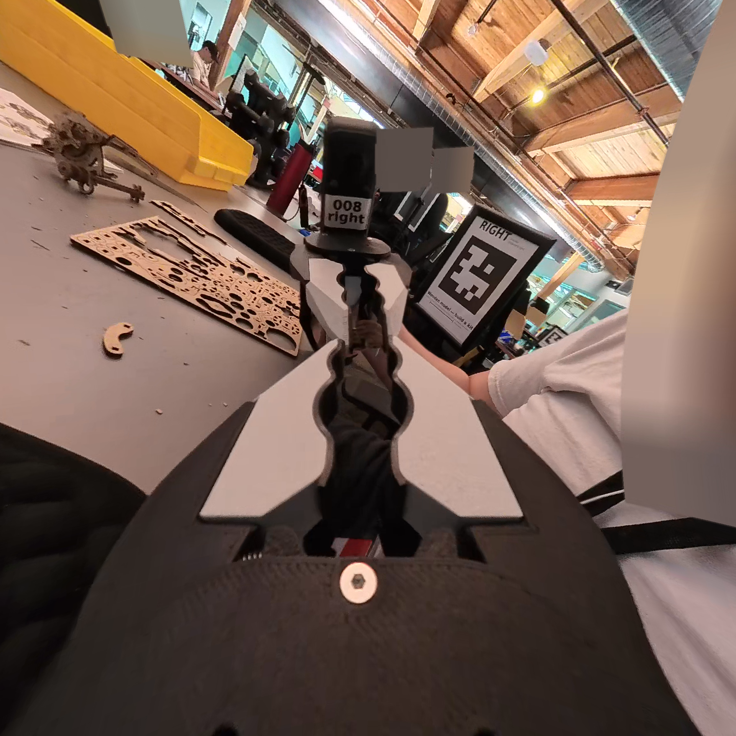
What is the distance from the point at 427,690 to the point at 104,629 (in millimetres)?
50

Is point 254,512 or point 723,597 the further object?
point 723,597

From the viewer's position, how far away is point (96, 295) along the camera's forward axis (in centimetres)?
19.6

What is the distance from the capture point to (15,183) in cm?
23.6

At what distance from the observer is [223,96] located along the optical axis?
143.91 inches

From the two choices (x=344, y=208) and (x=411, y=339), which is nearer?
(x=344, y=208)

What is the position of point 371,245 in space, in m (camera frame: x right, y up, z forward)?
(0.003, 0.104, 0.262)

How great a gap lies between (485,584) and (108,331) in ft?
0.707

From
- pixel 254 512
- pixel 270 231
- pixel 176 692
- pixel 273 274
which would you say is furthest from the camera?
pixel 270 231

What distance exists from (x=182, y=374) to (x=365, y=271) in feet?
0.457

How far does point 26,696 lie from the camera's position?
6.7 centimetres

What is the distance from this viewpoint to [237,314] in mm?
277

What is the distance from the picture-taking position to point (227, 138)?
24.26 inches

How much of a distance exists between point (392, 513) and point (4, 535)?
30.6cm

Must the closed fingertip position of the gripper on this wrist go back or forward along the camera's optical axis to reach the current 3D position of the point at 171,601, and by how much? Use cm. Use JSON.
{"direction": "back", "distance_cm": 10.4}

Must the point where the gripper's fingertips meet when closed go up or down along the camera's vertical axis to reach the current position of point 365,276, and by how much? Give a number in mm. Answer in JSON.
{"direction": "up", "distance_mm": 52}

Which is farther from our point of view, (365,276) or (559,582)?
(365,276)

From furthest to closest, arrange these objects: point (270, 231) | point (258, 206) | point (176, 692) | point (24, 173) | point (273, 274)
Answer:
point (258, 206) > point (270, 231) > point (273, 274) > point (24, 173) > point (176, 692)

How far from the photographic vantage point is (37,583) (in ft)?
0.261

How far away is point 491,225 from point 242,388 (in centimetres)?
75.6

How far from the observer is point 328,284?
0.202 metres

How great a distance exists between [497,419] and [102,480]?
0.432 feet

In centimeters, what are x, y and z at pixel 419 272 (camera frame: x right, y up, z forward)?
(36.5, 66.9, 216.8)

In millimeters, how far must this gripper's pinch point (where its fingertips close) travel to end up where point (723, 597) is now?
241

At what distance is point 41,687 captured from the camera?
0.227ft

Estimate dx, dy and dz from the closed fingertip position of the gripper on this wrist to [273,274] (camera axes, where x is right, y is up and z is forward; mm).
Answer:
(-131, 116, 278)

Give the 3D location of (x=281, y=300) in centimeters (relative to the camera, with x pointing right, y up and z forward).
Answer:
(-10.1, 7.9, 35.9)
